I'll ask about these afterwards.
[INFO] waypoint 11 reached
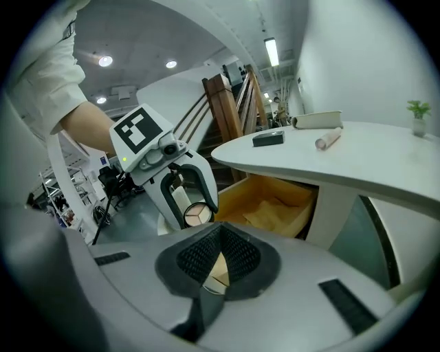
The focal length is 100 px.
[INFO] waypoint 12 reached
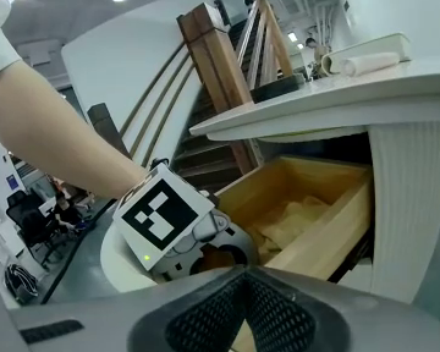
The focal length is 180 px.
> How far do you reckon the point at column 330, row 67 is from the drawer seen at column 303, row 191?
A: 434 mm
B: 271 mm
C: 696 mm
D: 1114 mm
B
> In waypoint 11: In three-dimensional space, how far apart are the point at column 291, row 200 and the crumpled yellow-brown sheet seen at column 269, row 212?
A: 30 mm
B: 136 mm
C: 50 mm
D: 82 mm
D
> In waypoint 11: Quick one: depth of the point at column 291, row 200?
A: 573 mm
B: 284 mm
B
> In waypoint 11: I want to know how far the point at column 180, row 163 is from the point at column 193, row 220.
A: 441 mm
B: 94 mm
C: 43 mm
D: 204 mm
B
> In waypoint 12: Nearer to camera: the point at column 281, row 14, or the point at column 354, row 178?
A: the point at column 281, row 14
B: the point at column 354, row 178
B
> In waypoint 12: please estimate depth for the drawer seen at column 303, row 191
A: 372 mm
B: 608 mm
A
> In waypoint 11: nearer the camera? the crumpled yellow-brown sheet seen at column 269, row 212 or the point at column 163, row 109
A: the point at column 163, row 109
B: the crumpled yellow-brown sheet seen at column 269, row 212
B
